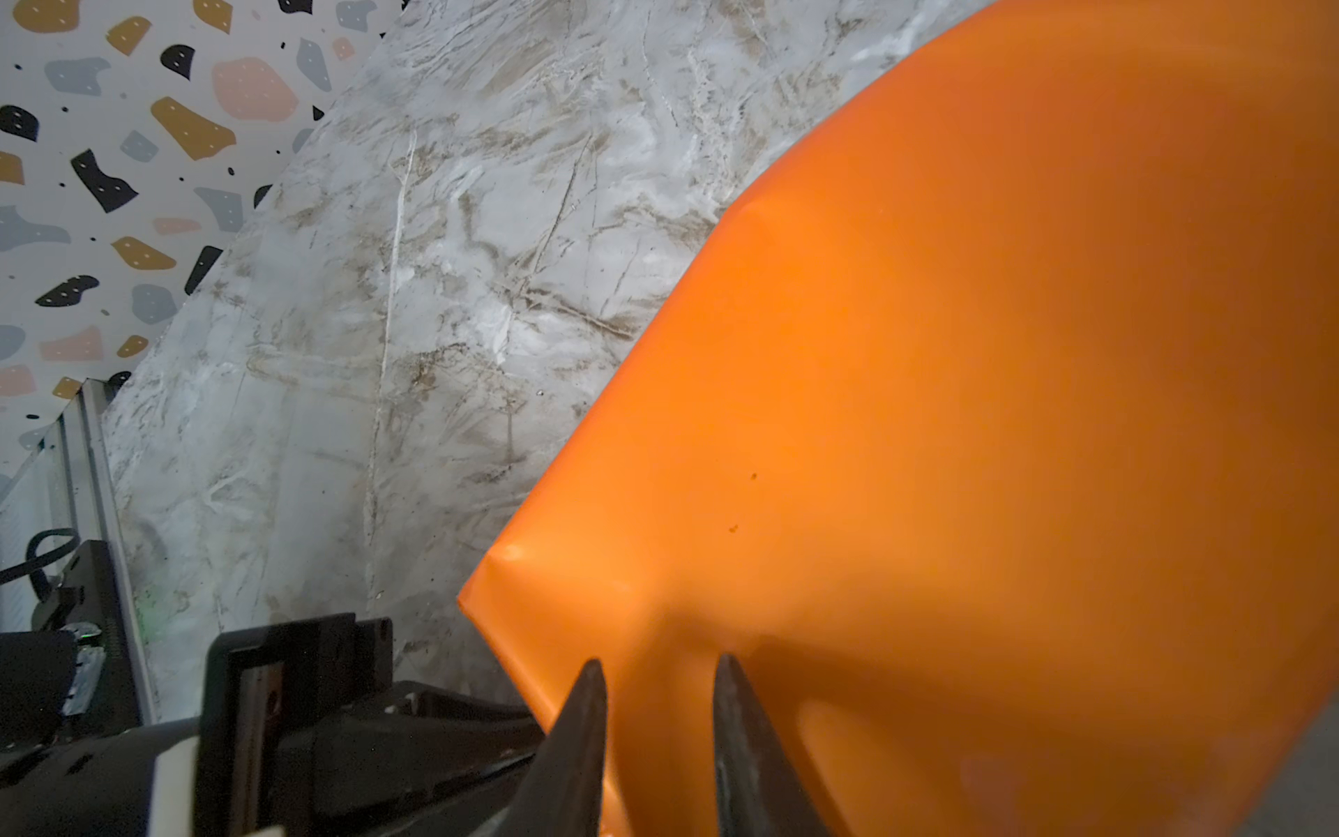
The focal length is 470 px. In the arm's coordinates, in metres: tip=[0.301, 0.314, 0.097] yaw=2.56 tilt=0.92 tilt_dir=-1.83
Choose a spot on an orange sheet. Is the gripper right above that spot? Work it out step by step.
Orange sheet: at (950, 457)
Where the gripper would land: (662, 682)
Error right in the picture ≈ 0.058 m
Error up in the picture ≈ 0.037 m
Picture right, in the arm's axes = (cos(yaw), sin(yaw)) = (cos(2.56), sin(2.56)) = (-0.836, 0.549)
Picture up, in the arm's axes = (-sin(yaw), cos(yaw)) = (-0.549, -0.836)
Move = error right · picture right + error up · picture up = 0.058 · (-0.836, 0.549) + 0.037 · (-0.549, -0.836) = (-0.069, 0.001) m
Goal = tip + move = (0.301, 0.314) + (-0.069, 0.001) = (0.232, 0.315) m
Distance to move = √((-0.069)² + 0.001²) = 0.069 m
Lined up (within 0.02 m)? 0.069 ≥ 0.02, so no
